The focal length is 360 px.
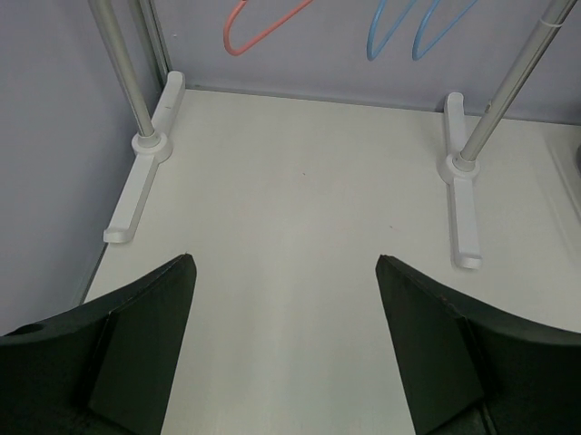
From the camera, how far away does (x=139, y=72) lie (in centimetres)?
61.0

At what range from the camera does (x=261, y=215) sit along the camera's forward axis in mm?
531

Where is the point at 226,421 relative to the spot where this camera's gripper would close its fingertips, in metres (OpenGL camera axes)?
(-0.069, -0.200, -0.233)

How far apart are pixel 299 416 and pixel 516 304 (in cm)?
32.1

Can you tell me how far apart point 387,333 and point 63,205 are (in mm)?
447

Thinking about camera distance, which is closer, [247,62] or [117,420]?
[117,420]

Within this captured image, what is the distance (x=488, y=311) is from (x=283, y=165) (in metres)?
0.515

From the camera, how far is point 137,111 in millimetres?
512

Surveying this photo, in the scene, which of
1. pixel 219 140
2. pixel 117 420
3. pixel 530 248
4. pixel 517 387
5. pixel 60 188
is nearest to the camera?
pixel 517 387

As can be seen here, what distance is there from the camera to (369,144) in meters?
0.622

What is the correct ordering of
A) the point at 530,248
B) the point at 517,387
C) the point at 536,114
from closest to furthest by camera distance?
the point at 517,387, the point at 530,248, the point at 536,114

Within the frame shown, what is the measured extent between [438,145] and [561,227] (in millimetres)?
229

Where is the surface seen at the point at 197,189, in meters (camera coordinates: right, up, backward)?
(-0.147, 0.048, -0.552)

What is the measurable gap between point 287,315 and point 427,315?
364 millimetres

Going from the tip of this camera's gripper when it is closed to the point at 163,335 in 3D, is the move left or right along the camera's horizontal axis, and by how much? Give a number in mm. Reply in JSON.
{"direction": "left", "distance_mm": 39}

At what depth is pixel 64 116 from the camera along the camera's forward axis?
441mm

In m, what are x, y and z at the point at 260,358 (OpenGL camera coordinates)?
(-0.037, -0.164, -0.419)

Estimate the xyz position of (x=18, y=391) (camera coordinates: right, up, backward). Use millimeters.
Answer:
(-43, -27, -56)

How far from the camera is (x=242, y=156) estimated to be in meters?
0.595

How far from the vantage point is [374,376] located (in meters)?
0.412

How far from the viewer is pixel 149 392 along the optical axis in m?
0.102

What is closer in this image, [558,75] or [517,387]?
[517,387]

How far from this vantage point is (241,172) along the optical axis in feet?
1.885

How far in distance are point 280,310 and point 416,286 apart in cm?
36.0

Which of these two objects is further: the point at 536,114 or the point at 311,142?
the point at 536,114

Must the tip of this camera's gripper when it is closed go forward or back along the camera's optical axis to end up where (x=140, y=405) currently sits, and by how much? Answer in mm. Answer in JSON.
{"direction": "back", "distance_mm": 53}

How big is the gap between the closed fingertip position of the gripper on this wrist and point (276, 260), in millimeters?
344
